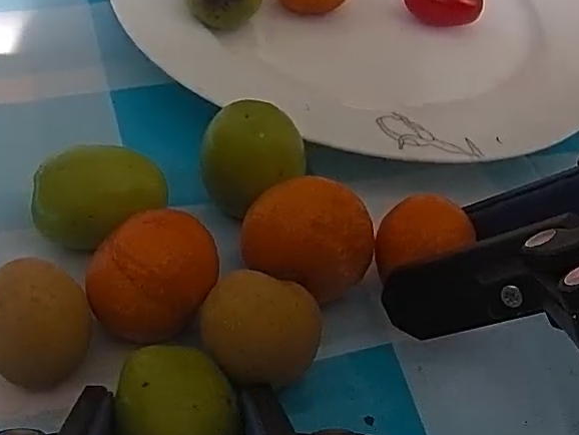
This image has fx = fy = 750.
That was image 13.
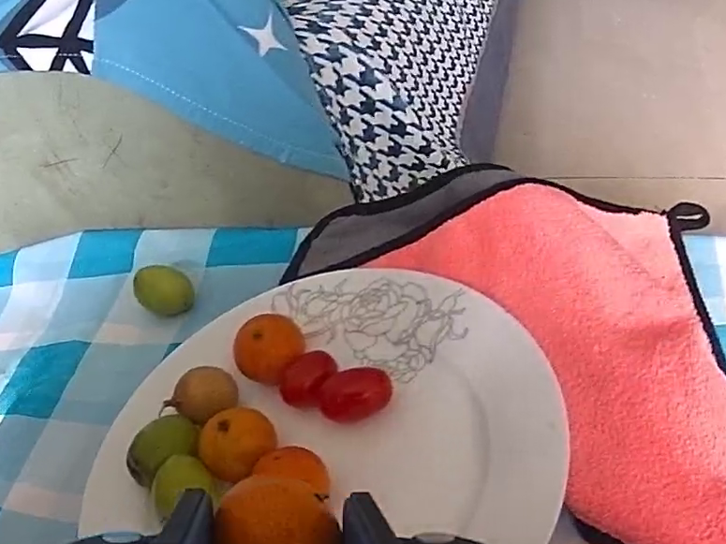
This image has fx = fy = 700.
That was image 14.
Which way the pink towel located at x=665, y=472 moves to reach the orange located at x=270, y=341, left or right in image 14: left.
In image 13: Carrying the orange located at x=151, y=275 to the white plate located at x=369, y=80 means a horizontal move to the right in the frame.
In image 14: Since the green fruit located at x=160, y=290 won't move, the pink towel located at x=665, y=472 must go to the left in the image to meet it.
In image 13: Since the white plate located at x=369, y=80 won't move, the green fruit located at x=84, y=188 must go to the right in the image to meet it.
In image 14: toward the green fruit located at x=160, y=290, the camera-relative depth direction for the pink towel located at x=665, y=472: farther
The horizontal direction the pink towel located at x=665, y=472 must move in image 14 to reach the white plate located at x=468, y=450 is left.
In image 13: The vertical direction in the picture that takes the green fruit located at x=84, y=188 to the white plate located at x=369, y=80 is up.
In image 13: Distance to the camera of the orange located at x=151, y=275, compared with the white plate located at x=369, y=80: closer.
